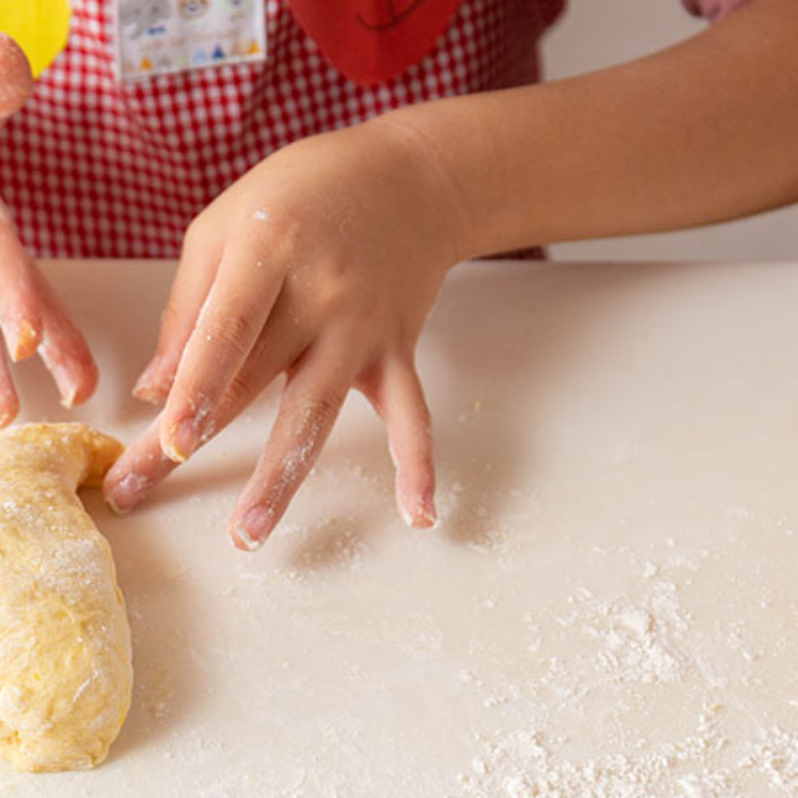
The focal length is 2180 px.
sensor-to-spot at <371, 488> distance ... 0.772 m.
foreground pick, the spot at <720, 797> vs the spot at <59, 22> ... The spot at <720, 797>.
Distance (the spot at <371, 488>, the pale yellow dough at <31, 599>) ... 0.145 m.
